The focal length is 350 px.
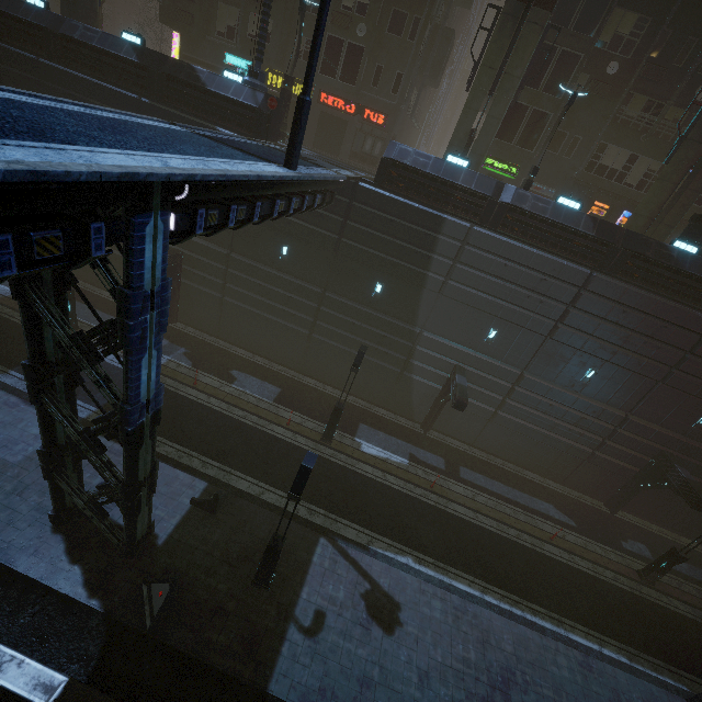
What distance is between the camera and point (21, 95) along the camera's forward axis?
6887 mm

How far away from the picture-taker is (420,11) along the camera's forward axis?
2245 cm

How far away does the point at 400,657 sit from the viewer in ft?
38.0

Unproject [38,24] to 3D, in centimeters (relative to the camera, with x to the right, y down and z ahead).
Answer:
(-1596, -1669, 1795)

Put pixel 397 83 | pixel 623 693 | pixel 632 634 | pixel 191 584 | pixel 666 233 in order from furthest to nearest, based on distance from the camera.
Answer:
pixel 397 83 → pixel 666 233 → pixel 632 634 → pixel 623 693 → pixel 191 584

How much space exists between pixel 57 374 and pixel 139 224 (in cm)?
489

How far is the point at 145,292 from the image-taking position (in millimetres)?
7066

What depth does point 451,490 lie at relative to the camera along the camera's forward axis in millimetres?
18500

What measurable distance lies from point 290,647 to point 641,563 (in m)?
18.9

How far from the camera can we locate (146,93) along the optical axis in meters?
18.1

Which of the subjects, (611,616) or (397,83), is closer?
(611,616)

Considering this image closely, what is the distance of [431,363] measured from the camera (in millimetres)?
20344

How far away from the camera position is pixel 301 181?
39.2 feet

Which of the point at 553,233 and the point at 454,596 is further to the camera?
the point at 553,233

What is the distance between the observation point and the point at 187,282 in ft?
71.9

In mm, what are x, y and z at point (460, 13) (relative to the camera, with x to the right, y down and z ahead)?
(10718, -33122, 34469)

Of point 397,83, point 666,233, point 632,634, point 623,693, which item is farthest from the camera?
point 397,83

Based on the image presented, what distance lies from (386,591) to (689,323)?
18.1 metres

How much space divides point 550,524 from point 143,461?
19729mm

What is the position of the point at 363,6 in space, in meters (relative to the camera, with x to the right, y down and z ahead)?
(0.79, -21.58, 21.95)

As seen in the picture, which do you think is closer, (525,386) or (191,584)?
(191,584)

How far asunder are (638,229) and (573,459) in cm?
1337

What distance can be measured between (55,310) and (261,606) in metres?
10.7
